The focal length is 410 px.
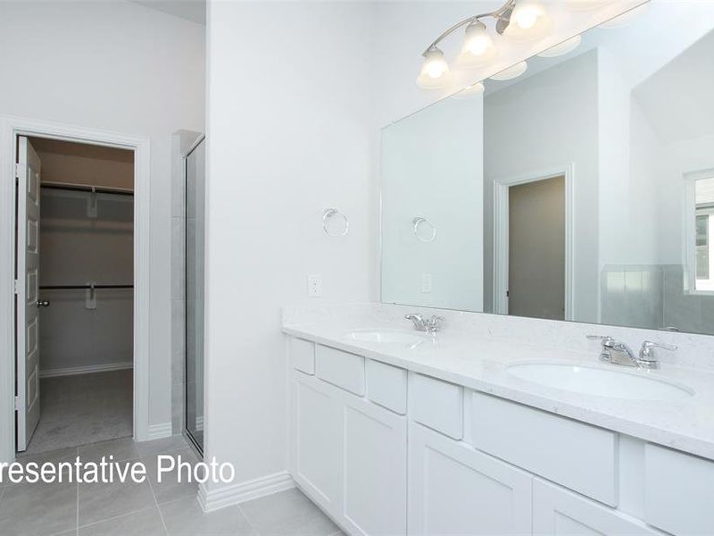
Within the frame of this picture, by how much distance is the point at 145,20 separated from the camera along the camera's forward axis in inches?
105

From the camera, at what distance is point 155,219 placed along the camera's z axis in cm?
269

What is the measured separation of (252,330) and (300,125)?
1.09 m

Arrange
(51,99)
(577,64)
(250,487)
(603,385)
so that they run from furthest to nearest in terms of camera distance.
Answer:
(51,99)
(250,487)
(577,64)
(603,385)

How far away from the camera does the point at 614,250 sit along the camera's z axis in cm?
137

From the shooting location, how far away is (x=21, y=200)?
2330mm

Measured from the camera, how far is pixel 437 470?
1.23m

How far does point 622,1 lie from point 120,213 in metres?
4.71

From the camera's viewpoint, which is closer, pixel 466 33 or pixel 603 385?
pixel 603 385

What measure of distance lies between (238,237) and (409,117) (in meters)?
1.10

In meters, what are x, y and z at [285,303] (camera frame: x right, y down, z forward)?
(-0.37, 0.18, 2.09)

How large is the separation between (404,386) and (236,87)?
62.7 inches

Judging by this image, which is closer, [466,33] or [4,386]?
[466,33]

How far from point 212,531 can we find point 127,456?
1002 millimetres

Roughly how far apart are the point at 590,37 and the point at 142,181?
2.53 meters

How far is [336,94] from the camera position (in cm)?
229

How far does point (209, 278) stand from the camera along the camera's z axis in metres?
1.89

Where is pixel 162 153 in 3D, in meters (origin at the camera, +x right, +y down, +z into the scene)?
(-1.31, -0.77, 2.72)

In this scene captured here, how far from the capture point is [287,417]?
81.8 inches

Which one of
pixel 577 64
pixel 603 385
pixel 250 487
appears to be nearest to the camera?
pixel 603 385

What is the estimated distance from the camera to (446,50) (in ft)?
6.46

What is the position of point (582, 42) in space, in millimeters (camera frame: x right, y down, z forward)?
(798, -800, 1463)

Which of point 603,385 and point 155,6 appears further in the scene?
point 155,6
